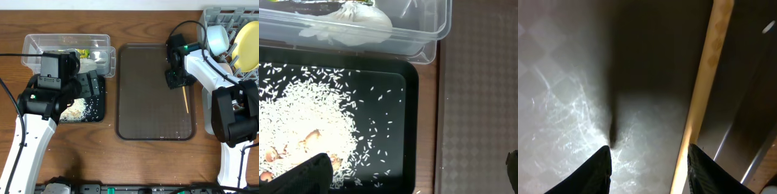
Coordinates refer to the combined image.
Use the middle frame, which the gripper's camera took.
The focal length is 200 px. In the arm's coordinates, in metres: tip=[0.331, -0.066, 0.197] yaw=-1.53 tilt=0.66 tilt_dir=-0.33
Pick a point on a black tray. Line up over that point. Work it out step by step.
Black tray: at (403, 104)
Going straight down, the gripper lands at: (379, 135)
Offset right in the picture: about 0.036 m
Offset up in the picture: about 0.047 m
Picture right, in the arm's axes = (cos(yaw), sin(yaw)) = (cos(-1.53), sin(-1.53)) = (0.041, -0.999)
Picture up, in the arm's axes = (-sin(yaw), cos(yaw)) = (0.999, 0.041)
Move = offset right * picture right + offset up * picture up = 0.036 * (0.041, -0.999) + 0.047 * (0.999, 0.041) = (0.048, -0.034) m
Target = tip + move = (0.331, -0.066) + (0.048, -0.034) = (0.379, -0.100) m
Length of the move = sqrt(0.048^2 + (-0.034)^2) = 0.059 m
Lined up already (within 0.02 m)? 0.059 >= 0.02, so no
